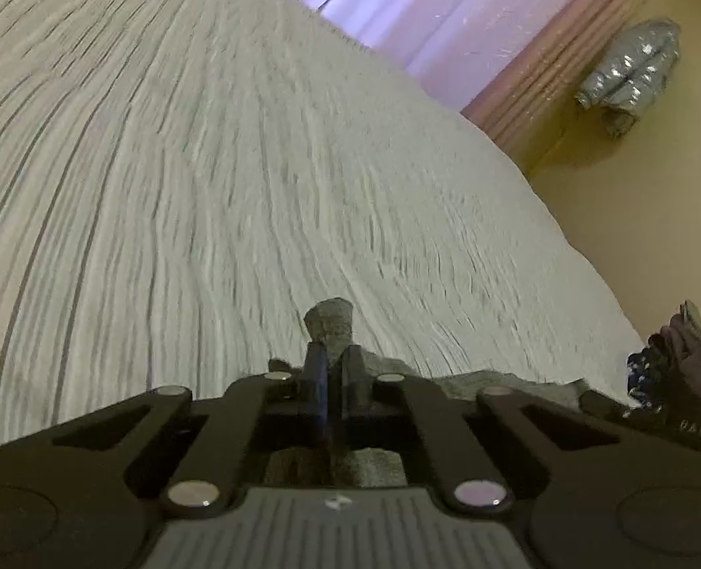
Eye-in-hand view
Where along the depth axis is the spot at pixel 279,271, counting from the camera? 30.6 centimeters
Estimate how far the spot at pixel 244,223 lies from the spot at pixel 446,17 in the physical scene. 183.8 centimeters
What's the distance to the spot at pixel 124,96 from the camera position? 30.3 centimeters
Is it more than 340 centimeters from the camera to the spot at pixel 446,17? no
